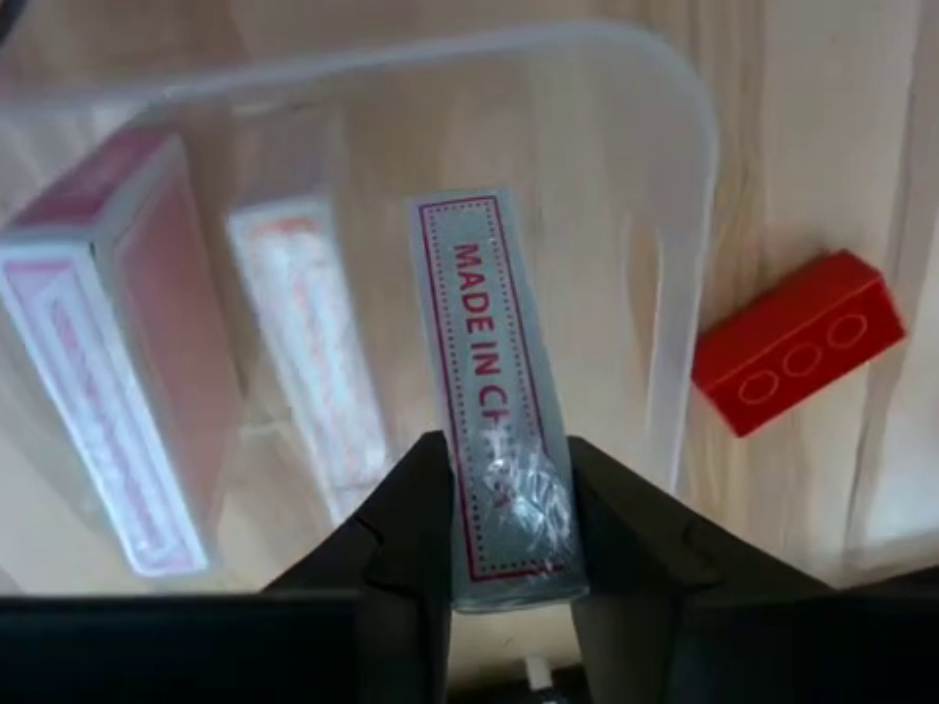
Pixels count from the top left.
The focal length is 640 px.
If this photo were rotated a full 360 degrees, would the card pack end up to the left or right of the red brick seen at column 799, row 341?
left
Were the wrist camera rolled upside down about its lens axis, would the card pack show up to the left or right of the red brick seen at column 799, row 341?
right
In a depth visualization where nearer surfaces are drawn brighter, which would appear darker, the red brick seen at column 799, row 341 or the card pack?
the red brick
